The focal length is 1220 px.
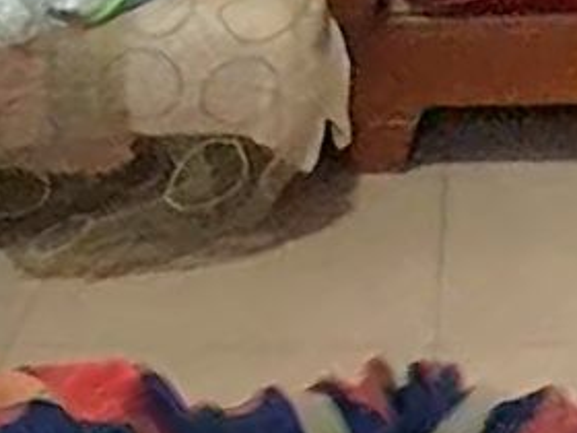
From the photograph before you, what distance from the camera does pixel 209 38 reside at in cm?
166.7

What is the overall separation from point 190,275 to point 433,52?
524mm

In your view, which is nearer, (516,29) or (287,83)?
(287,83)

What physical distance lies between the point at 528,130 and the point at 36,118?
798 millimetres

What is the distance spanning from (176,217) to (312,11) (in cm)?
36.3

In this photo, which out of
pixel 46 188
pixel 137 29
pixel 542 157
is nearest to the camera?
pixel 137 29

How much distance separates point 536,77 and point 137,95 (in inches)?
26.40

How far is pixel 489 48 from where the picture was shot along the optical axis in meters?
1.939

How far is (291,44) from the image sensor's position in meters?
1.708

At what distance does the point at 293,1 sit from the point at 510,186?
51.5 cm

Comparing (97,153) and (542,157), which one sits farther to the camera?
(542,157)

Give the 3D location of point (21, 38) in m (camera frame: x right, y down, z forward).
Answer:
(-0.354, -0.238, 1.649)

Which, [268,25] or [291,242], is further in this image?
[291,242]

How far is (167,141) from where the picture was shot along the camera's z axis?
1.757m

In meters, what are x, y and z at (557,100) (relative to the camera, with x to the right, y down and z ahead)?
(0.442, -0.192, 1.985)

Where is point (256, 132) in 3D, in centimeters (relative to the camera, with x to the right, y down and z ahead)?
(-4.5, -11.9, 174.8)

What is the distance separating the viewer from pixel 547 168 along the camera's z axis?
2.008 m

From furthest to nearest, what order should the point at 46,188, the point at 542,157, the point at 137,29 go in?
the point at 542,157 > the point at 46,188 > the point at 137,29

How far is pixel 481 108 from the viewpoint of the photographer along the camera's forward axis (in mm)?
2009

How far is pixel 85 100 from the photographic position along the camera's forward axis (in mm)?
1716

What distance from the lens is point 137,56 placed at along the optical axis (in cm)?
167.1

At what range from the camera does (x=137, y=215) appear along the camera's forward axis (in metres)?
1.819

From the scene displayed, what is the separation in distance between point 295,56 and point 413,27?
0.292 m
